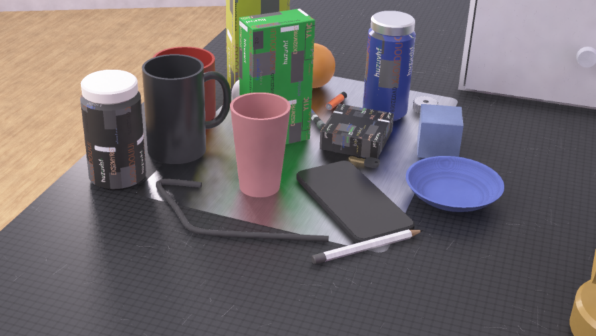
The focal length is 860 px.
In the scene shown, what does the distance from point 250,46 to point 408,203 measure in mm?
257

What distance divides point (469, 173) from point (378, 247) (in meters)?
0.182

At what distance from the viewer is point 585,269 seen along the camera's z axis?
879mm

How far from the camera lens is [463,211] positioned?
0.939 metres

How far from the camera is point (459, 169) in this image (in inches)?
40.08

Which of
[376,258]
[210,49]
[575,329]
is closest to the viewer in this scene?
[575,329]

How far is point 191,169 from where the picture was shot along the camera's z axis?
1.024 m

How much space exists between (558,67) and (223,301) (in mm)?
613

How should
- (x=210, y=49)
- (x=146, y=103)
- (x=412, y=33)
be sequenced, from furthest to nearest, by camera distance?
(x=210, y=49), (x=412, y=33), (x=146, y=103)

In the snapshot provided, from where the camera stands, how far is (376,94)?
112.2 centimetres

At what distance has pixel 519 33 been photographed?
1161 millimetres

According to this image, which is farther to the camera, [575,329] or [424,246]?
[424,246]

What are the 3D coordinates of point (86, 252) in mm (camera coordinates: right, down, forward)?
(-217, 86, 877)

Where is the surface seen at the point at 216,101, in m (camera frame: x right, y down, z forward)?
(-0.113, -0.092, 1.182)

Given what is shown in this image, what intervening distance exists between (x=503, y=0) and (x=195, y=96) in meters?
0.443

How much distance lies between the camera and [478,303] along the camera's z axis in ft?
2.714

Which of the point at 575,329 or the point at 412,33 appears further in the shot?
the point at 412,33

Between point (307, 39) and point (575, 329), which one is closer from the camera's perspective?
point (575, 329)

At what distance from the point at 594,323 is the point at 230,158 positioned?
0.476m

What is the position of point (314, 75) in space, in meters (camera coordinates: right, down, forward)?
(0.023, -0.129, 1.190)

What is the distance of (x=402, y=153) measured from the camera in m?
1.072

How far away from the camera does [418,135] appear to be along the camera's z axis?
1.074 meters

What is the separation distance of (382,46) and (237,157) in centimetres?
25.8
